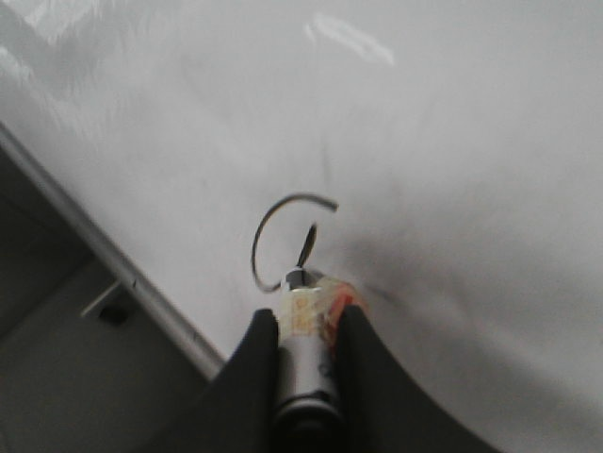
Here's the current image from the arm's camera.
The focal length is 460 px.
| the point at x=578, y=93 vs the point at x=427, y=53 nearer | the point at x=578, y=93 |
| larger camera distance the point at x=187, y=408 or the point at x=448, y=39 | the point at x=448, y=39 |
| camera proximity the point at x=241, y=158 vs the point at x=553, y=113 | the point at x=553, y=113 |
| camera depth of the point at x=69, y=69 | 29.1 centimetres |
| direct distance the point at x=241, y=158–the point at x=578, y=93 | 13.5 centimetres |
